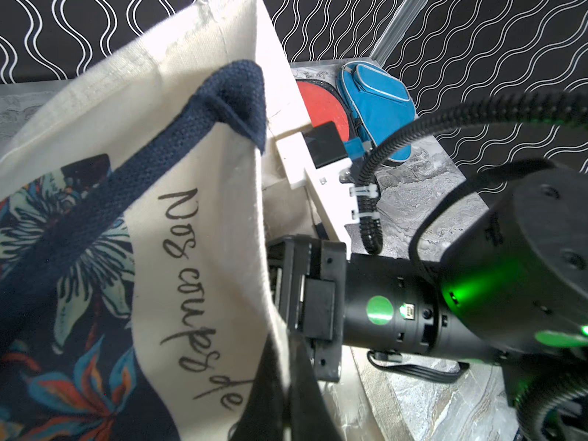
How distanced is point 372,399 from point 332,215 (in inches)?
10.37

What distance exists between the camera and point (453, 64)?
0.60 m

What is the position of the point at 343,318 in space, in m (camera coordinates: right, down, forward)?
(0.025, 0.047, 0.131)

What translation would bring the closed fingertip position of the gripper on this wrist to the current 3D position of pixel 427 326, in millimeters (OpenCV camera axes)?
(77, 9, 45)

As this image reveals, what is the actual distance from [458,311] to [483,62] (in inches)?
26.25

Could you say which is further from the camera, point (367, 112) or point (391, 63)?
point (391, 63)

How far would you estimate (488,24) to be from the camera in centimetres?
52.3

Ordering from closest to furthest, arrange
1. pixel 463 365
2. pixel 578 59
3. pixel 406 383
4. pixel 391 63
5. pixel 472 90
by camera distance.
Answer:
pixel 463 365, pixel 406 383, pixel 578 59, pixel 472 90, pixel 391 63

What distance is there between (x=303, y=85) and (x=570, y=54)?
1.613 ft

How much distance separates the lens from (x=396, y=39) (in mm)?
680

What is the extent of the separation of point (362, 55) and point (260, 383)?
82.9 cm

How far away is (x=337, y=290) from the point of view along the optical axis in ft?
0.44

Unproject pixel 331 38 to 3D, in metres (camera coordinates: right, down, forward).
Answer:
(0.090, -0.415, 0.585)

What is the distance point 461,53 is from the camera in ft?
1.89

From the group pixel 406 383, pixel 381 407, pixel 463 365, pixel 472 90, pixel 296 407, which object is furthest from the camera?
pixel 472 90

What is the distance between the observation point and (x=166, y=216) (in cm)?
13.6

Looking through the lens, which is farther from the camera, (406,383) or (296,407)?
(406,383)

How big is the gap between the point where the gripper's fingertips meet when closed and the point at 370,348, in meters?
0.08

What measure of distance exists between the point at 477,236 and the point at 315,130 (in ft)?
0.39

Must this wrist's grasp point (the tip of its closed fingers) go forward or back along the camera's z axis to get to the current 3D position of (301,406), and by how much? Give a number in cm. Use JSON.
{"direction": "back", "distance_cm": 3.3}

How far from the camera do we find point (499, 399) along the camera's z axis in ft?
1.29

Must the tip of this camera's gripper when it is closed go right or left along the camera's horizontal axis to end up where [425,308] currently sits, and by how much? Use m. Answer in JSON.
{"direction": "right", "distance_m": 0.075}

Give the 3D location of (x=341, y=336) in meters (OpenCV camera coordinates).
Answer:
(0.025, 0.057, 0.132)

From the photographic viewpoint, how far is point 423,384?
1.173ft

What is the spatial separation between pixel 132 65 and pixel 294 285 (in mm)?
158

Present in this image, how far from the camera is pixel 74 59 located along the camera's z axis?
343 mm
